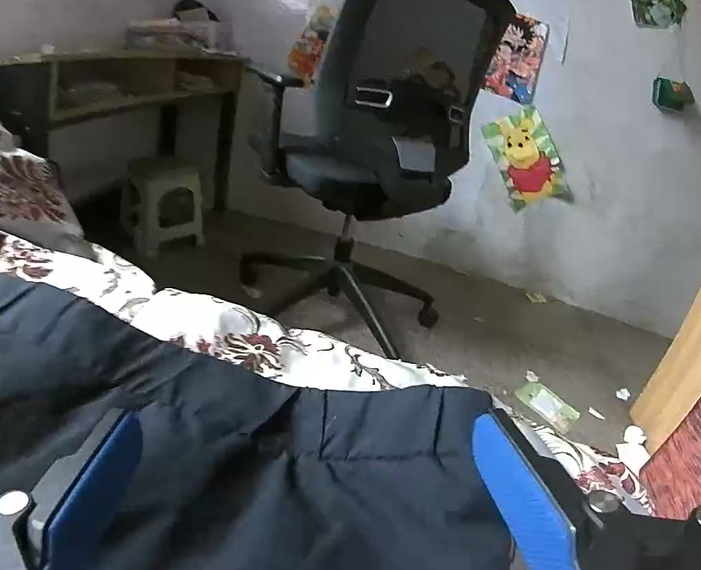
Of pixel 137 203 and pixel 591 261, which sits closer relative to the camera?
pixel 137 203

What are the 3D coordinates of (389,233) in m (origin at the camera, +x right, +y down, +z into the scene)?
(0.166, -0.218, 1.818)

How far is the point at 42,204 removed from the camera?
555mm

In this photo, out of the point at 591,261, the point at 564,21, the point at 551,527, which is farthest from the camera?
the point at 591,261

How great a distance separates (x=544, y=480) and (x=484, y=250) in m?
1.781

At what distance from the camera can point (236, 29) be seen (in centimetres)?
151.7

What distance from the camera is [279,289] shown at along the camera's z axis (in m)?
1.386

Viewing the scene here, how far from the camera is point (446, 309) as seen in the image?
4.964 feet

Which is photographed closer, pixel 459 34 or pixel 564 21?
pixel 459 34

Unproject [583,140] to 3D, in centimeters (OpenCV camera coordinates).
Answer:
(95.8, -58.1, 148.4)

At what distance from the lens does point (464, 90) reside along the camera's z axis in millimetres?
937

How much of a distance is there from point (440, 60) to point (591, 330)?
132.2 cm

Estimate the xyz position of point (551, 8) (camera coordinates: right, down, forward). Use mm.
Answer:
(821, -1074, 1289)

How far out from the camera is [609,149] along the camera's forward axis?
4.821 ft

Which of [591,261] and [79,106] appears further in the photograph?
[591,261]

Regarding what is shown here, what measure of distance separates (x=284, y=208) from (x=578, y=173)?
1278mm

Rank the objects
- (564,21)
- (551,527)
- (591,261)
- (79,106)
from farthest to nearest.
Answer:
(591,261) > (564,21) > (79,106) > (551,527)

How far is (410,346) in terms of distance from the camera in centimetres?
127.6

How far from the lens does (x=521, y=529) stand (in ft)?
0.267

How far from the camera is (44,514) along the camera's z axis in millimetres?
57

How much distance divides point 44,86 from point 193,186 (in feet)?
2.698

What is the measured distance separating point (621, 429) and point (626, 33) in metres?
1.492

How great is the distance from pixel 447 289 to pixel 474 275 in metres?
0.234
